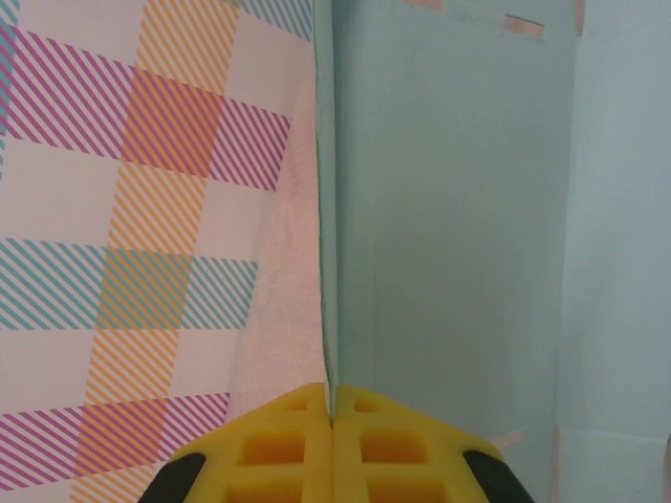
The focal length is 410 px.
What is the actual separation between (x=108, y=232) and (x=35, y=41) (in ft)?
0.562

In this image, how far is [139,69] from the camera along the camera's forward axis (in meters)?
0.385

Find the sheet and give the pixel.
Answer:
[451,210]

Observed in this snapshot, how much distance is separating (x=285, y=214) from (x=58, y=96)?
0.768ft

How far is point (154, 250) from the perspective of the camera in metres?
0.435

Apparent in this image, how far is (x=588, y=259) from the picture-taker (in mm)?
140

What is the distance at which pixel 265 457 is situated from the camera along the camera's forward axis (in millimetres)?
73

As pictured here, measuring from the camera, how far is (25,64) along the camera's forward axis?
1.116 feet

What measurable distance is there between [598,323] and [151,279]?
41.3cm

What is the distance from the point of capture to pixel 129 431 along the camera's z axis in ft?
1.544

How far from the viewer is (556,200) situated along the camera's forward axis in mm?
142

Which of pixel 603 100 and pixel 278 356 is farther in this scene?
pixel 278 356

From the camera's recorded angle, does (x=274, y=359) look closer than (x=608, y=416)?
No

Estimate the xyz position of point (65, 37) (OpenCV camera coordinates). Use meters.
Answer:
(-0.227, -0.185, 0.350)

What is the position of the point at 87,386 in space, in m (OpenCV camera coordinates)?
(-0.257, 0.141, 0.432)

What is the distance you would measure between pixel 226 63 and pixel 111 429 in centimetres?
42.0

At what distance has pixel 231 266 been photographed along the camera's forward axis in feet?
1.596

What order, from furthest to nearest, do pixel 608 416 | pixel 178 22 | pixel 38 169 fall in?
pixel 178 22 > pixel 38 169 > pixel 608 416
